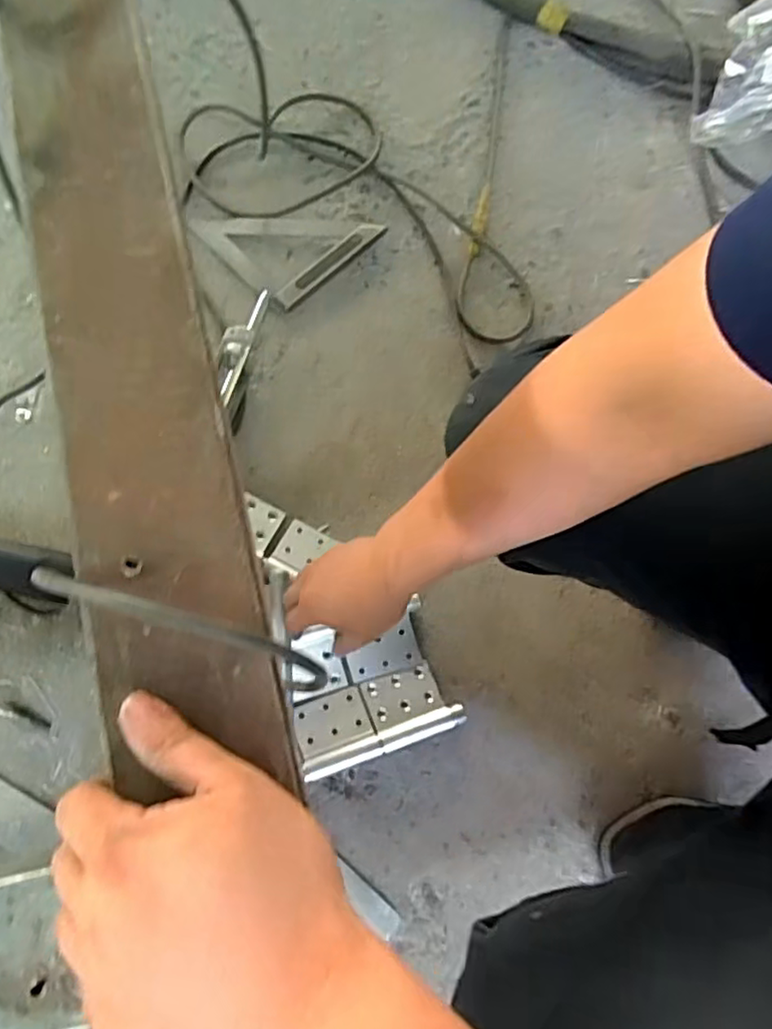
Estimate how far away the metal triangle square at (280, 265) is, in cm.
79.6
